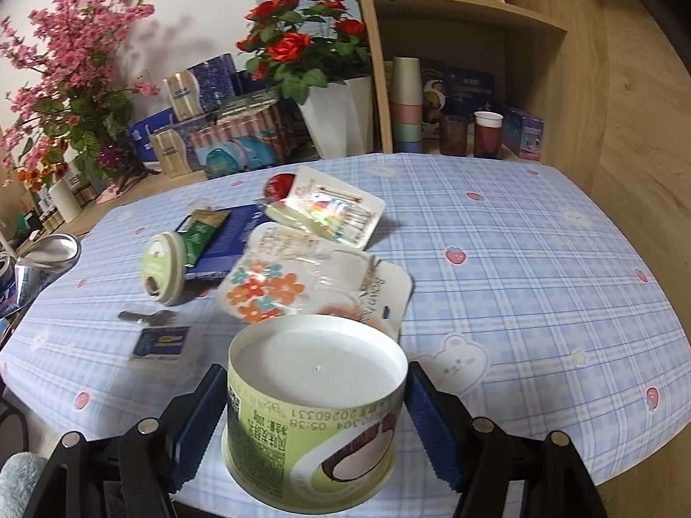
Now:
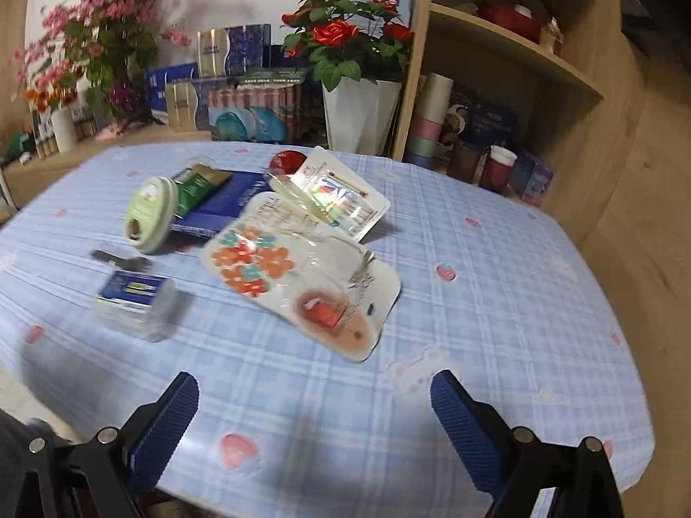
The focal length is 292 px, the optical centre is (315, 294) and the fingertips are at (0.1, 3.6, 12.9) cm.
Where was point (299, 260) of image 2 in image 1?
[307, 281]
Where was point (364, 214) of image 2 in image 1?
[362, 219]
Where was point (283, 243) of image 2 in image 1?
[290, 268]
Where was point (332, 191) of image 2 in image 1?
[327, 205]
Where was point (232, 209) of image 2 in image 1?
[236, 246]
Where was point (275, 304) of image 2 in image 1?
[294, 329]
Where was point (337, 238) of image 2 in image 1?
[340, 250]
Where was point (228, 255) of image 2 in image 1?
[242, 293]
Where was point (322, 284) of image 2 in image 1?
[333, 299]
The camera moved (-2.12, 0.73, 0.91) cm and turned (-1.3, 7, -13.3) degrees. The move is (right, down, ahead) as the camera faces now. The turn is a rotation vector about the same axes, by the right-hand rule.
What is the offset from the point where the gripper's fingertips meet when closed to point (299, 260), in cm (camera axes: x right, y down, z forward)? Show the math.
In image 1: (307, 281)
Lens distortion: small
Without the rotation = (307, 281) rotated by (1.3, -7, 13.3) degrees = (275, 269)
Parallax in x = 275 - 299 = -24 px
Pixels from centre = 275 - 315 = -40 px
Depth = (focal length × move right - pixels from centre × move ahead) / parallax = (292 × (-2.12) - (-40) × 0.91) / (-24) = (-619.04 - (-36.4)) / (-24) = -582.64 / (-24) = 24.3 cm
Right of the camera = (x - centre x) × depth / focal length = (299 - 315) × 24.3 / 292 = -1.3 cm
Down from the camera = (y - centre y) × depth / focal length = (260 - 294) × 24.3 / 292 = -2.8 cm
From the fingertips = (right, down, depth) - fingertips = (-1.3, -2.8, 24.3) - (0.1, 3.6, 12.9) = (-1.4, -6.4, 11.4) cm
Between the fingers? no
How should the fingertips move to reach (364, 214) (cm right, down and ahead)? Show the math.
In image 1: (362, 219)
Lens distortion: small
Without the rotation = (362, 219) rotated by (1.3, -7, 13.3) degrees = (343, 222)
Parallax in x = 343 - 364 = -21 px
Pixels from centre = 343 - 315 = 28 px
Depth = (focal length × move right - pixels from centre × move ahead) / parallax = (292 × (-2.12) - 28 × 0.91) / (-21) = (-619.04 - 25.48) / (-21) = -644.52 / (-21) = 30.7 cm
Right of the camera ≈ 5.3 cm
Down from the camera ≈ -8.7 cm
From the fingertips = (right, down, depth) - fingertips = (5.3, -8.7, 30.7) - (0.1, 3.6, 12.9) = (5.2, -12.3, 17.8) cm
Between the fingers? no
